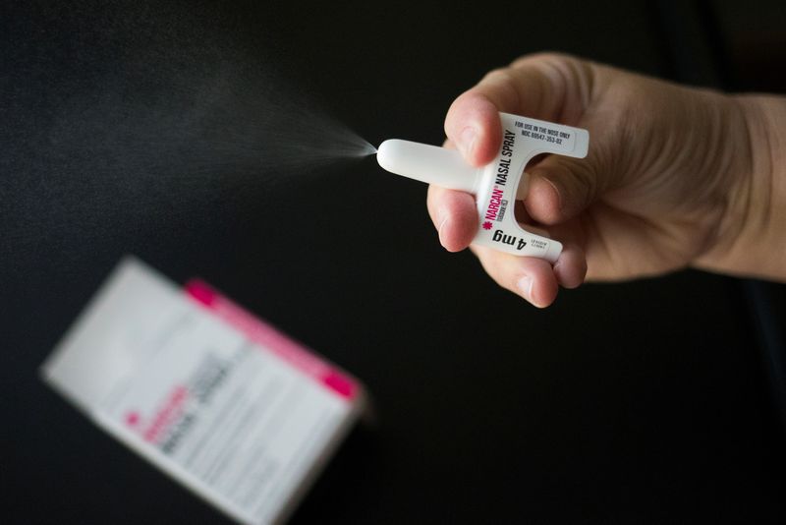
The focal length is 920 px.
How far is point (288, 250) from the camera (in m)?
0.54
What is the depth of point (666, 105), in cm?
47.2
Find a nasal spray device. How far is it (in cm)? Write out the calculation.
Pixel: (492, 178)
Edge pixels: (376, 158), (585, 156)
Span in the image = √((585 - 376)² + (158 - 156)²) = 209 px
Physical span ≈ 8.4 cm
Distance from the camera = focal length · physical span / span in the image = 920 · 8.4 / 209 = 37.0 cm
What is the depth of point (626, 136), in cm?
46.0
